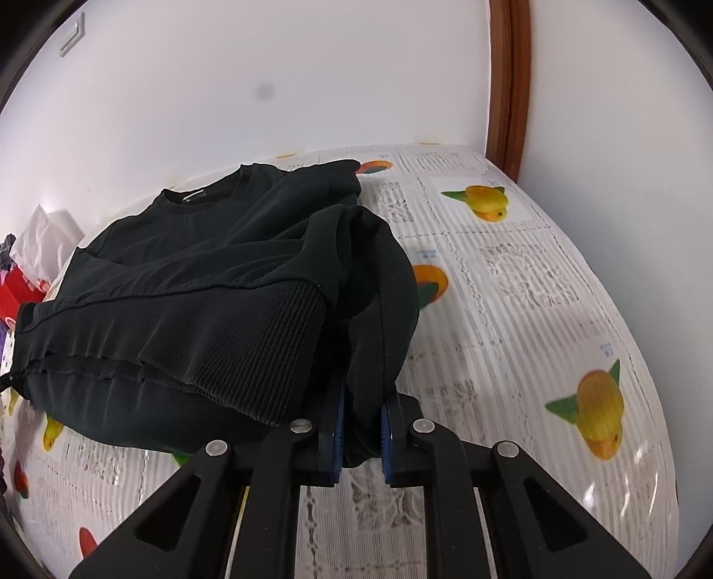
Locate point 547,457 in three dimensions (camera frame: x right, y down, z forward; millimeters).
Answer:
(109, 89, 113)

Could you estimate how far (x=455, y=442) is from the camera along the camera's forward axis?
68mm

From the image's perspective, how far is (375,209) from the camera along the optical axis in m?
0.283

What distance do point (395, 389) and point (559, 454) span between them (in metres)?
0.120

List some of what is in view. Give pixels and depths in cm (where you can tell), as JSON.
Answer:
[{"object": "tablecloth", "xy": [512, 311], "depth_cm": 18.3}, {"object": "sweatshirt", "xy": [214, 293]}]

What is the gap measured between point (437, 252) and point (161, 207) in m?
0.383

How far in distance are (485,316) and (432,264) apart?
64 mm

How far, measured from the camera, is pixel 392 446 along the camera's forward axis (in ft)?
0.235

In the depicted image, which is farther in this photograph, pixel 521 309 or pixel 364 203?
pixel 364 203

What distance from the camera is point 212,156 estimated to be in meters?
0.403

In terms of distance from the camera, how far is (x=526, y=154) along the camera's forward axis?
372 mm

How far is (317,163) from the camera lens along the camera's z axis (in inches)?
15.41

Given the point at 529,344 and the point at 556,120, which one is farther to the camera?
the point at 556,120

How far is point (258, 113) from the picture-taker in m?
0.362

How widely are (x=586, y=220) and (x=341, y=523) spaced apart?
0.438 metres

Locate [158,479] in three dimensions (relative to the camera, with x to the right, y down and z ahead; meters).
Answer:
(-0.129, 0.112, 0.114)

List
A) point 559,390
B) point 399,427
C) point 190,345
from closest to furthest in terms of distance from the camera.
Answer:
point 399,427
point 190,345
point 559,390

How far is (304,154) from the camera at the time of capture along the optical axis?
0.423m
